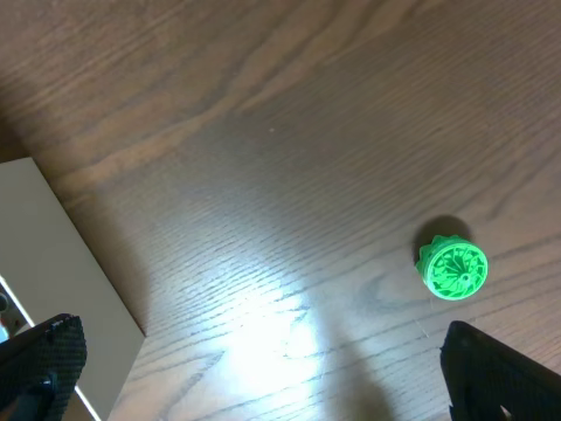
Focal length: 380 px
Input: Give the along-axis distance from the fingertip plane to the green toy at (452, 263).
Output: 192 mm
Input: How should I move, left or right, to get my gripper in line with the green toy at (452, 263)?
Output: right
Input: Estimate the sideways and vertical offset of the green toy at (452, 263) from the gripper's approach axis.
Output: right: 158 mm / down: 98 mm
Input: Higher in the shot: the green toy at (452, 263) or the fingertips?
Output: the green toy at (452, 263)
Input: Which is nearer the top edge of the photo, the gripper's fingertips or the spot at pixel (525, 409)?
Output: the gripper's fingertips
